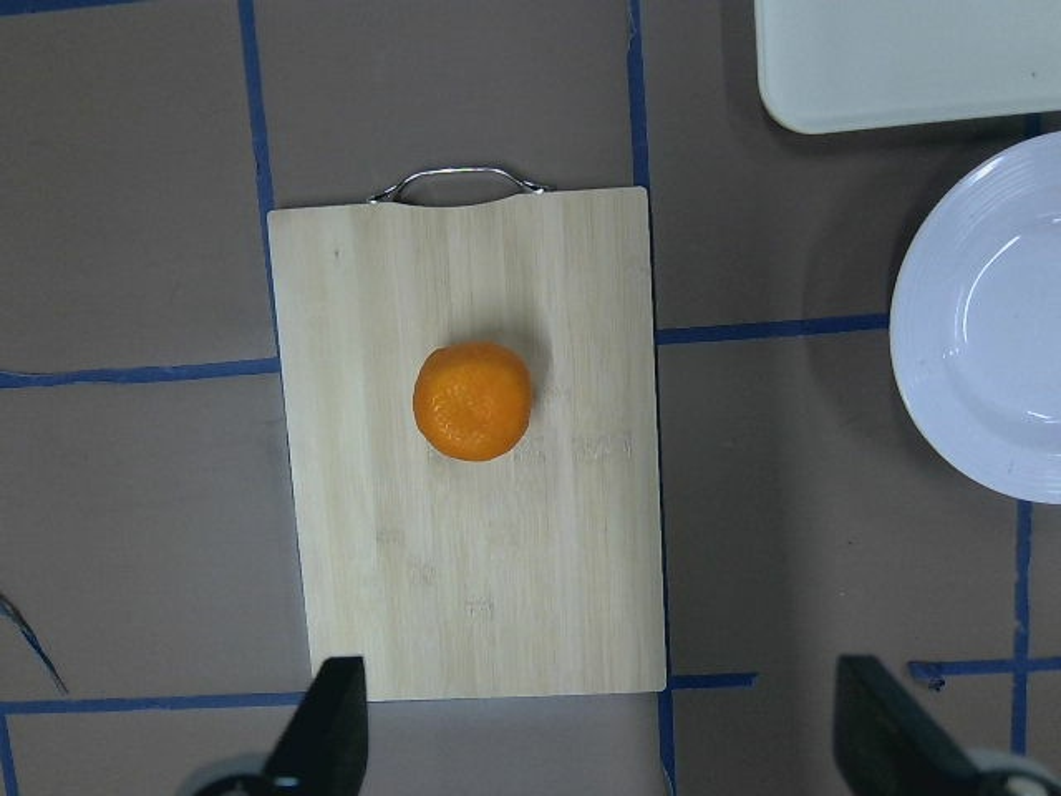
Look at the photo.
Tell me if the orange is wider than 30 millimeters.
(A) No
(B) Yes
(B) Yes
what depth is the orange at
(A) 624 millimeters
(B) 431 millimeters
(B) 431 millimeters
